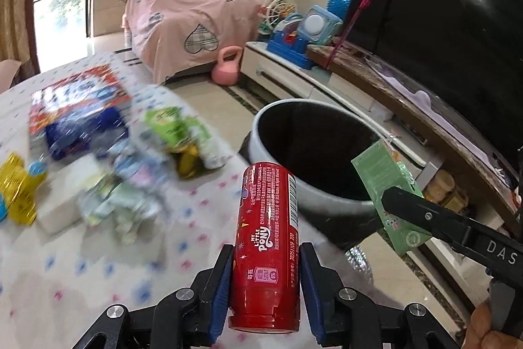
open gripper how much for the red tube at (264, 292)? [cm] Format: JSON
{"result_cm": 2.9}
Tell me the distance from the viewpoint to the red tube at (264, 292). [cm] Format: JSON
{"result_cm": 9.1}
